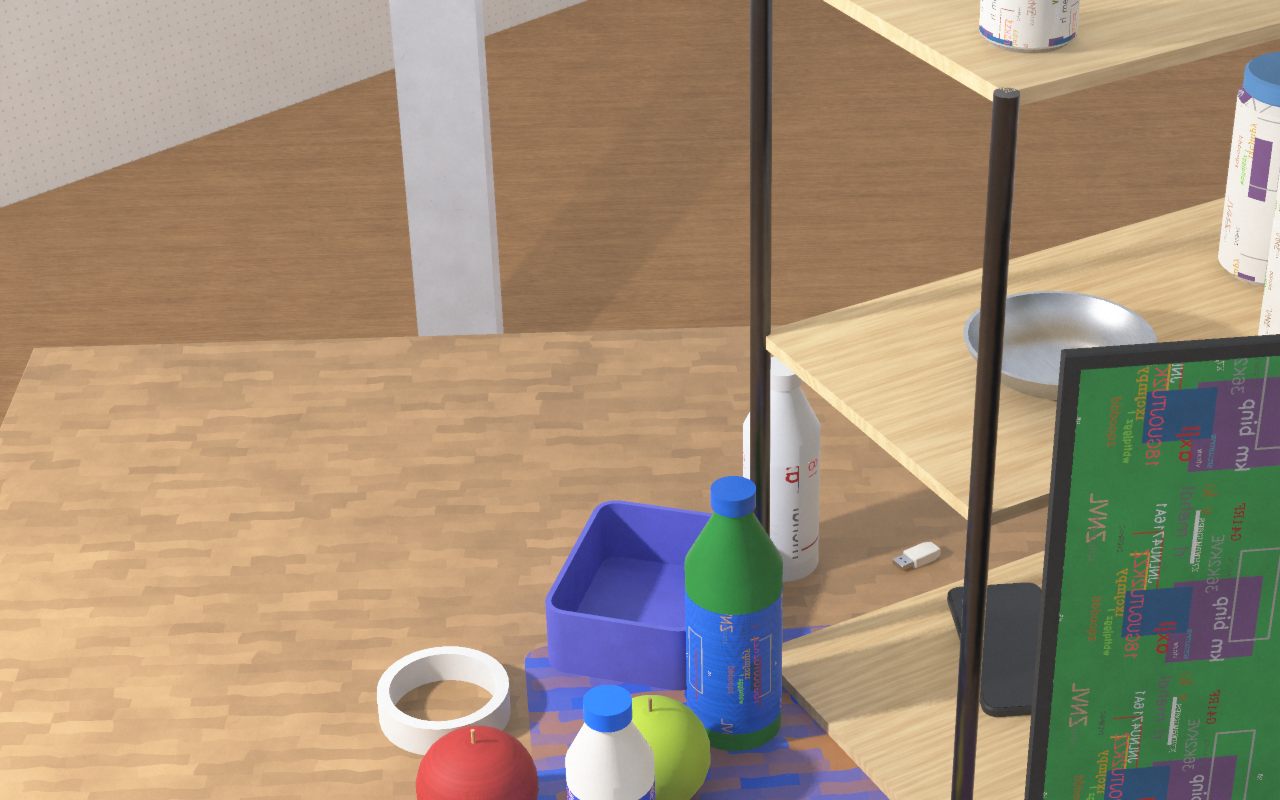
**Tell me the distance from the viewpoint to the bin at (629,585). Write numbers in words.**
one hundred seventy-three centimetres

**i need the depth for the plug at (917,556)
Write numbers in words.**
one hundred seventy-five centimetres

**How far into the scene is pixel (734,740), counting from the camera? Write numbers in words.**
one hundred fifty-seven centimetres

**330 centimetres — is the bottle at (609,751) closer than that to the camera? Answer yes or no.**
yes

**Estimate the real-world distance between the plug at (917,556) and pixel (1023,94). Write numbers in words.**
sixty-three centimetres

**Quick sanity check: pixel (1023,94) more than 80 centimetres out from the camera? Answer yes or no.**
yes

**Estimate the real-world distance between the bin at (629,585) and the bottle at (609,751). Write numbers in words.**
thirty-six centimetres

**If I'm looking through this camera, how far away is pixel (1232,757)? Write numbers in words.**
one hundred thirty-three centimetres

